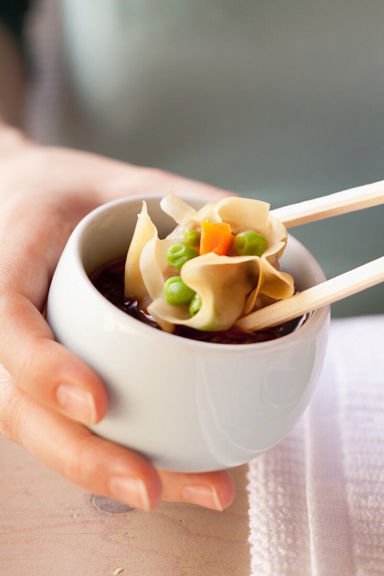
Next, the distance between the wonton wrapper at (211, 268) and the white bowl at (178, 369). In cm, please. 3.3 cm
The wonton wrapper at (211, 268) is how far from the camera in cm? 24.5 cm
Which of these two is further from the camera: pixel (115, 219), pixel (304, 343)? pixel (115, 219)
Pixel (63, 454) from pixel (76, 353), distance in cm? 3.2 cm
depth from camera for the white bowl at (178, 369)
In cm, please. 22.6 cm
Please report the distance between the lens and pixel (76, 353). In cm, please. 24.1 cm
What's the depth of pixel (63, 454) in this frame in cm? 25.3 cm
